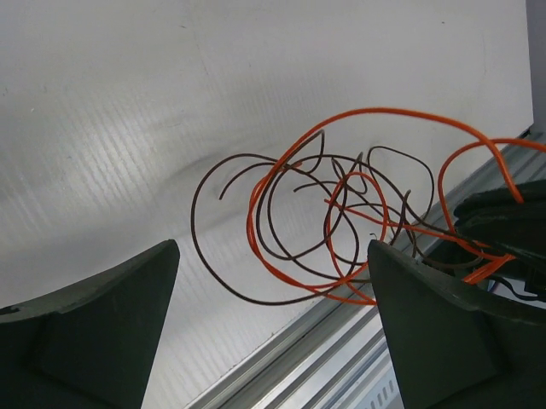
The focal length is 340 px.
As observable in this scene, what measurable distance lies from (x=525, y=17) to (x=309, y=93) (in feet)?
1.389

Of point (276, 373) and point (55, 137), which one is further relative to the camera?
point (276, 373)

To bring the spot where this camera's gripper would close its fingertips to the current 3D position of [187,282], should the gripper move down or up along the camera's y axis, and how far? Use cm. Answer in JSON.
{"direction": "down", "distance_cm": 3.0}

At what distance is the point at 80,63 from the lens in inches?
6.83

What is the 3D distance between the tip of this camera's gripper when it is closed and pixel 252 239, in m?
0.089

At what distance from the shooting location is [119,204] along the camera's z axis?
7.48 inches

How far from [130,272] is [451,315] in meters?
0.091

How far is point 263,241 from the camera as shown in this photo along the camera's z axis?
0.247 m

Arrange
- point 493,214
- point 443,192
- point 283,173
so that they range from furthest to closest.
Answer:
point 443,192 → point 283,173 → point 493,214

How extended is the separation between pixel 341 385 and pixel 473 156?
0.320 m

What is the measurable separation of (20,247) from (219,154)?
0.121 m

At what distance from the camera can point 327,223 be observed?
0.284 metres

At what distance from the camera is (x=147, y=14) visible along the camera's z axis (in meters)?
0.190

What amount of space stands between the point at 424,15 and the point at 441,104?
0.093 metres

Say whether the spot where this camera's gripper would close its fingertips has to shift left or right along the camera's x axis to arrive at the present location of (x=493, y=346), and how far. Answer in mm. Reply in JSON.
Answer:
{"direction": "right", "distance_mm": 44}

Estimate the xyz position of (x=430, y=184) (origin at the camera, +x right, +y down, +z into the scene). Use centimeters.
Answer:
(17.3, -2.8, 37.1)

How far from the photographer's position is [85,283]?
0.095 m

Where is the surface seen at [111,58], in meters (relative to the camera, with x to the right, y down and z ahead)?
(-0.090, -0.083, 0.181)

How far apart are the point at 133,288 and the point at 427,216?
34.7 centimetres

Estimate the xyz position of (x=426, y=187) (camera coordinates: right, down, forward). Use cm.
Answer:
(16.7, -2.5, 36.7)

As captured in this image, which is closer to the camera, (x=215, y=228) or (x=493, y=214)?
(x=493, y=214)

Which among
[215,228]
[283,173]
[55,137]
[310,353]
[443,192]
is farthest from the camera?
[443,192]

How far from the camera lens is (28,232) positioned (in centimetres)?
16.7

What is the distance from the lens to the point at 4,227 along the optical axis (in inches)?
6.34

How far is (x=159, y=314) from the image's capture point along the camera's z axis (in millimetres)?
127

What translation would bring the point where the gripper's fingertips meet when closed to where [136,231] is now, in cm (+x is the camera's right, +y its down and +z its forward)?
(-8.0, -0.4, 4.7)
